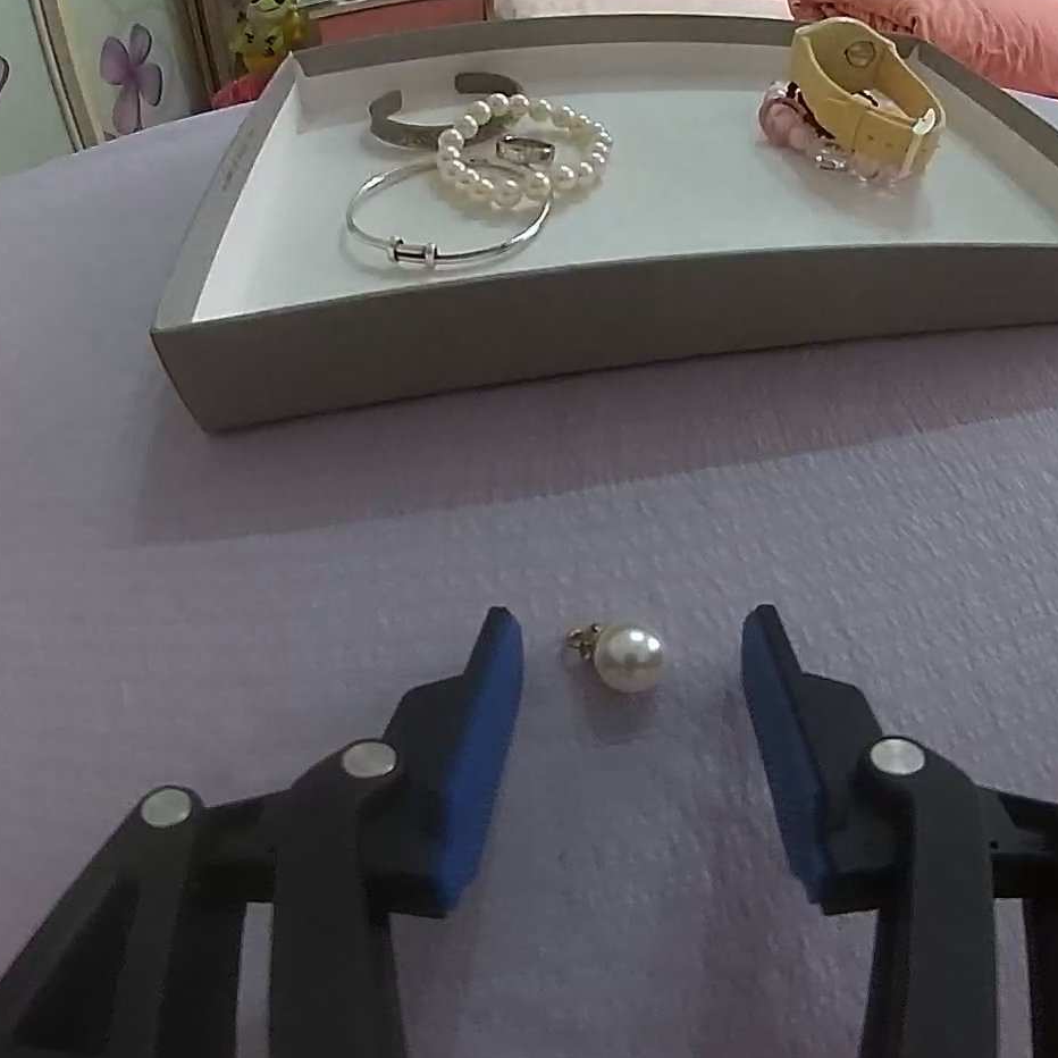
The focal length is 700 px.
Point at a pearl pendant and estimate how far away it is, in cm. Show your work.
Location: (627, 657)
Edges: (586, 658), (665, 658)
Size in the image = 665 - 586 = 79 px
Real size ≈ 1.4 cm
Distance = focal length * real size / size in the image = 700 * 1.4 / 79 = 12.4 cm
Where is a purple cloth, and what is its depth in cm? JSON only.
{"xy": [1056, 606], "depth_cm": 13.8}
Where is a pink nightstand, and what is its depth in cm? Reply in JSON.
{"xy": [406, 7], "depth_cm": 144.2}
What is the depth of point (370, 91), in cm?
27.1
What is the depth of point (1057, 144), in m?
0.245
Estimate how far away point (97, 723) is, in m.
0.107
